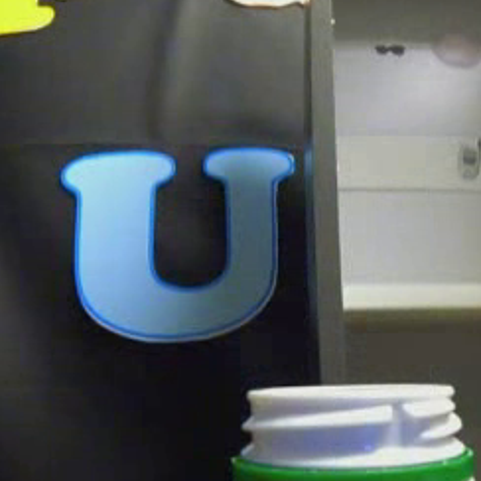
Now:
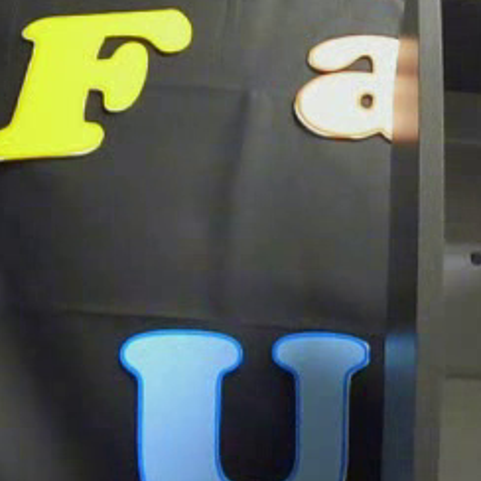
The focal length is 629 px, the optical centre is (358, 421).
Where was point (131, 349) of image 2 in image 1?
[72, 172]
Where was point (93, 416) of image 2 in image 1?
[35, 238]
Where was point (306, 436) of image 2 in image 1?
[237, 237]
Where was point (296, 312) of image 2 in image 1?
[224, 133]
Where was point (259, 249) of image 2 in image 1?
[191, 89]
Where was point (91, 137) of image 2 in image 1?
[43, 16]
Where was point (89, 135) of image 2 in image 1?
[42, 15]
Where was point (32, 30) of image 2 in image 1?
out of view
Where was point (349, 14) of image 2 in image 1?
out of view
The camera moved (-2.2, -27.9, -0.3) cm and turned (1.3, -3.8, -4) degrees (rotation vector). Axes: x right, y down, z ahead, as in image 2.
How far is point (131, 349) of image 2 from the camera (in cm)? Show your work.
In image 1: (72, 172)
Lens distortion: too large to triangulate
Depth ≈ 76.1 cm
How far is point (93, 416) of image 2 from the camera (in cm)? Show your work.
In image 1: (35, 238)
Lens distortion: too large to triangulate
Depth ≈ 75.7 cm
